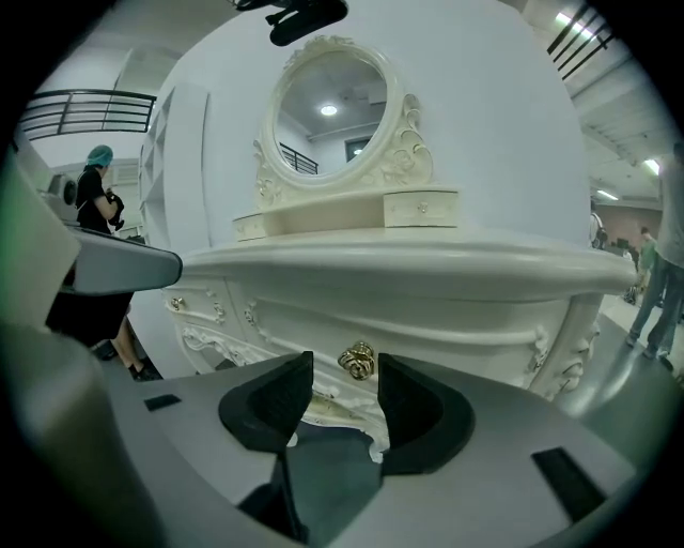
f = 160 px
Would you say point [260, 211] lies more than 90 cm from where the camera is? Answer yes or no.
no

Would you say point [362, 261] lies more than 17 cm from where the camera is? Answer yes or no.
no

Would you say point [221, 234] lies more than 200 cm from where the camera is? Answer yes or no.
no

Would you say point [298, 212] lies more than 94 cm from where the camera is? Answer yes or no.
no

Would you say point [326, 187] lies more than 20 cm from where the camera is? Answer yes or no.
yes

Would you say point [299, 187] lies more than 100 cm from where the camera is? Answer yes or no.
no

